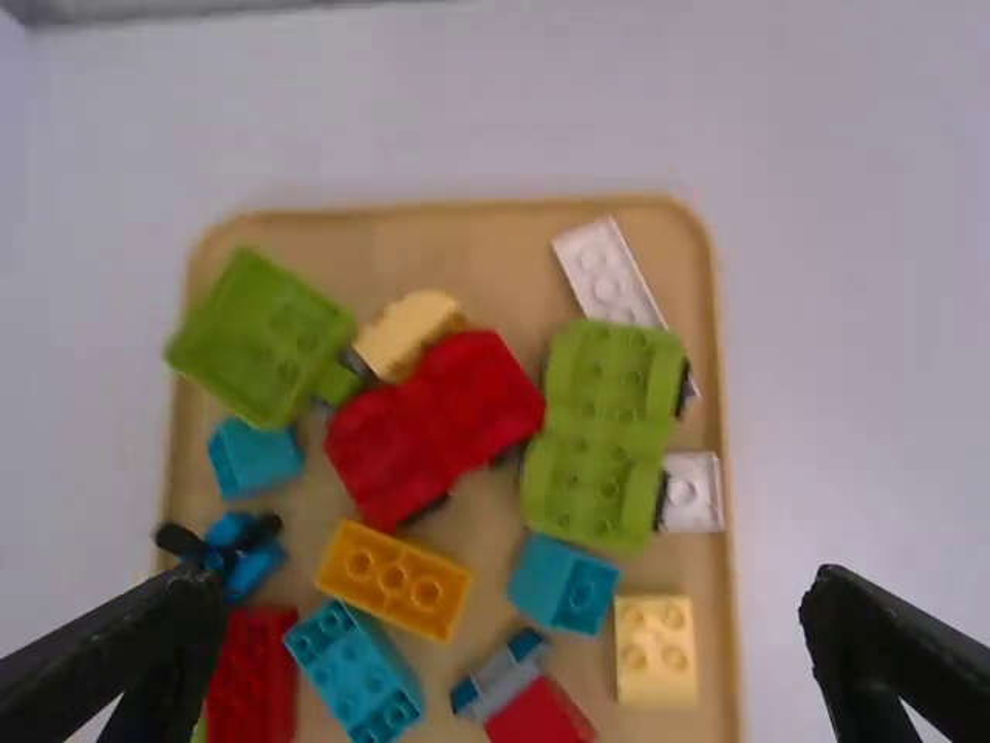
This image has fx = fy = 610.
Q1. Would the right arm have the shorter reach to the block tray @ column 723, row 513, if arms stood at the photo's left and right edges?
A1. Yes

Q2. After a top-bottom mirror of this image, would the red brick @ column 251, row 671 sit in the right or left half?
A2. Left

